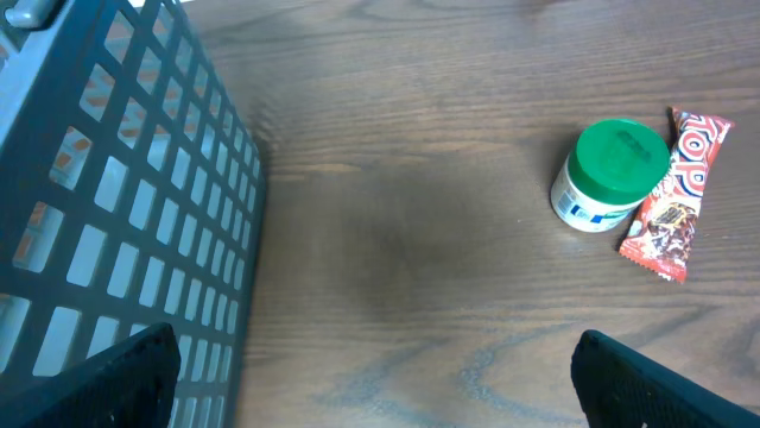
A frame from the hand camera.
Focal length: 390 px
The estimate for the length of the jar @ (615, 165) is 9.9 centimeters.
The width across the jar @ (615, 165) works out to 6.3 centimeters.
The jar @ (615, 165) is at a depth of 28.8 centimeters.
